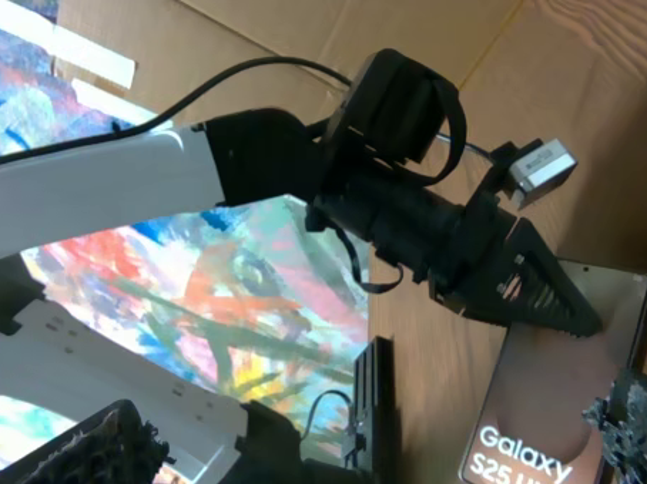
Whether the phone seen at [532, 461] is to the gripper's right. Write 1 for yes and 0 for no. 1
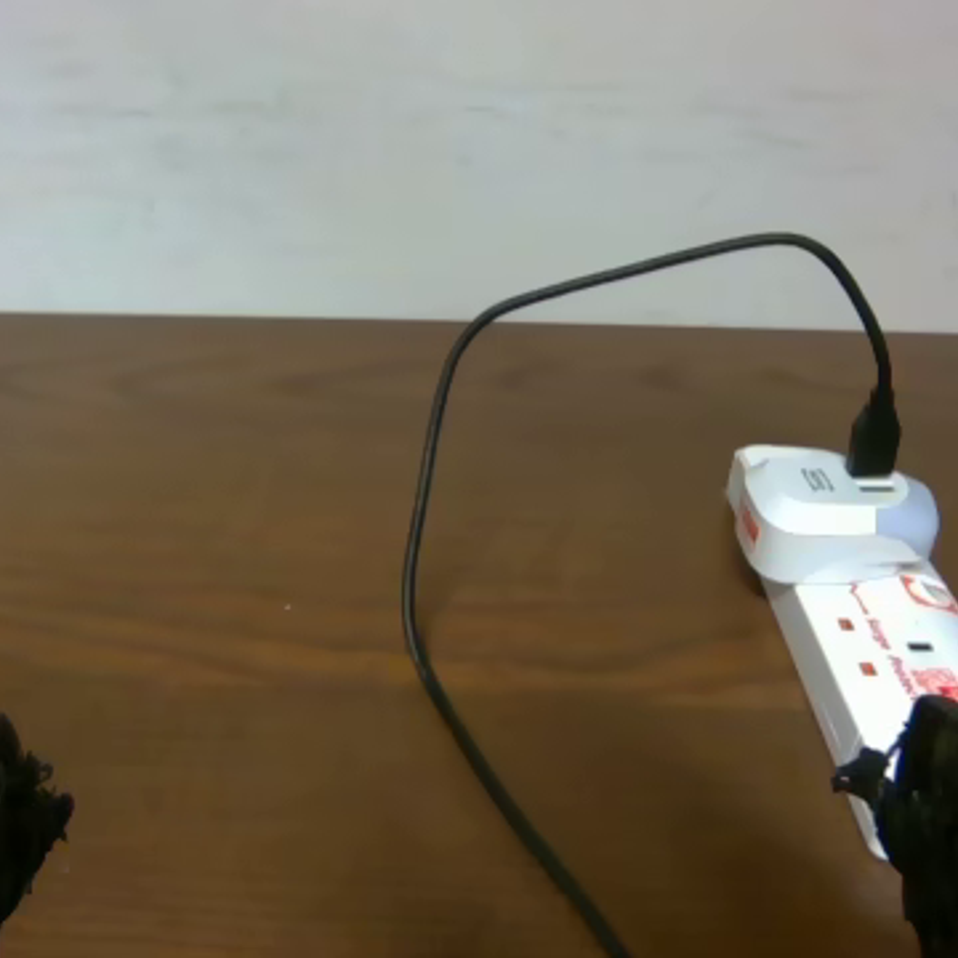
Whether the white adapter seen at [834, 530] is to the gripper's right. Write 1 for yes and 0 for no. 1
